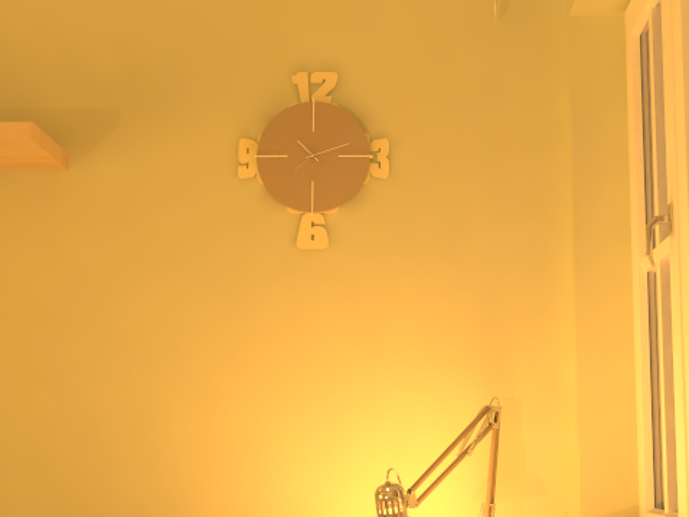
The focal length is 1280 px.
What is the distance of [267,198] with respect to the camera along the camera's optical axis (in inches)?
120

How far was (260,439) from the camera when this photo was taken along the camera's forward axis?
295cm

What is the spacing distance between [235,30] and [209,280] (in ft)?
2.01

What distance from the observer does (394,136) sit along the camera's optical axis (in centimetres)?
305

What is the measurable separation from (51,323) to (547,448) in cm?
119

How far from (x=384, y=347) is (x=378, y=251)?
23 cm

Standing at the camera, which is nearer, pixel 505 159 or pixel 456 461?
pixel 456 461

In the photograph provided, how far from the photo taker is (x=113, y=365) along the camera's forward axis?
118 inches

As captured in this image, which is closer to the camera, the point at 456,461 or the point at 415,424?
the point at 456,461

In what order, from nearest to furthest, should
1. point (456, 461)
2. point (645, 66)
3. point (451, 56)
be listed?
point (456, 461), point (645, 66), point (451, 56)

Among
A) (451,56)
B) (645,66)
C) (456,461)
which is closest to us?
(456,461)

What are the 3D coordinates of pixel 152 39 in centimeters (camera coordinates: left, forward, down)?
(47, 312, -53)

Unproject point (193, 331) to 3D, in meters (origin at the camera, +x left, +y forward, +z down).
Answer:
(0.35, 3.00, 0.17)

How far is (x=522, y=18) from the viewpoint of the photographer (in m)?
3.08

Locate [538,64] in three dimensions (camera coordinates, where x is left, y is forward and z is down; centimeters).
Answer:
(-47, 306, -47)

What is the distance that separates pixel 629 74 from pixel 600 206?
31cm

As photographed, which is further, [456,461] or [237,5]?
[237,5]

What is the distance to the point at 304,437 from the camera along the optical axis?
9.68 feet

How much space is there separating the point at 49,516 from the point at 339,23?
1343mm

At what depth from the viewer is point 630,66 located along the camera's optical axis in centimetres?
290

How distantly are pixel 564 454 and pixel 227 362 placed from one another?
81cm

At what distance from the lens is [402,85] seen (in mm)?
3069

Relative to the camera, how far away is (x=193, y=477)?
9.68 feet
